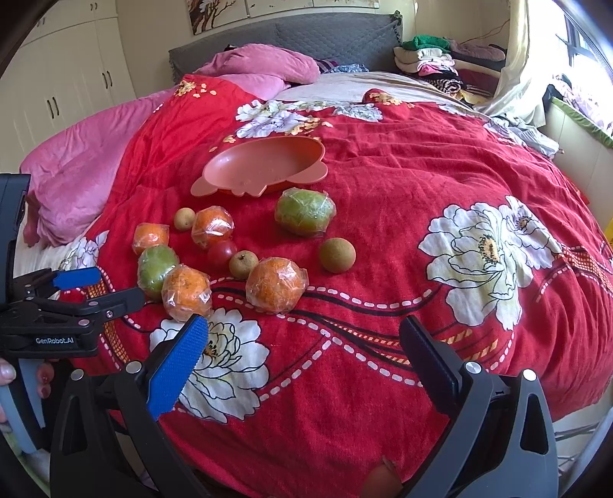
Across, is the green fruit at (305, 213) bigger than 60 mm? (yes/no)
no

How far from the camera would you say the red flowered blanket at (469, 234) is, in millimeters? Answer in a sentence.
The picture puts the red flowered blanket at (469, 234) at a depth of 160 mm.

